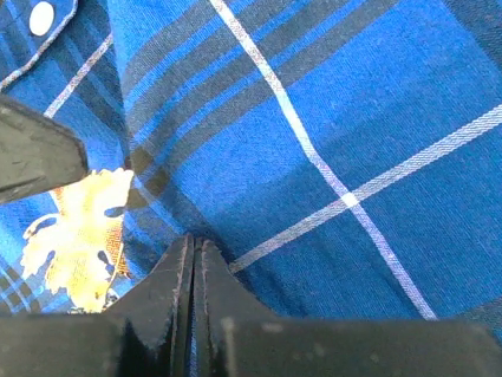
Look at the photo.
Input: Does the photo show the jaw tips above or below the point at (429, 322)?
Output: The jaw tips appear above the point at (429, 322) in the photo.
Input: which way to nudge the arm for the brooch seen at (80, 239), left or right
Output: Relative to the gripper, the brooch seen at (80, 239) is on the left.
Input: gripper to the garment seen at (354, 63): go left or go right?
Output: The side of the gripper that the garment seen at (354, 63) is on is the right.
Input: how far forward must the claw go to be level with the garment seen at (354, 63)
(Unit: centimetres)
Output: Along the tool axis, the garment seen at (354, 63) sits beyond the tool tip by 1.7cm.
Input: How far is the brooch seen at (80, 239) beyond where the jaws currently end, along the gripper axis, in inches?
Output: Projected onto the approach axis, the distance from the fingertips to the brooch seen at (80, 239) comes to 0.6in.
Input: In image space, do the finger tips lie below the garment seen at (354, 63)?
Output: Yes.
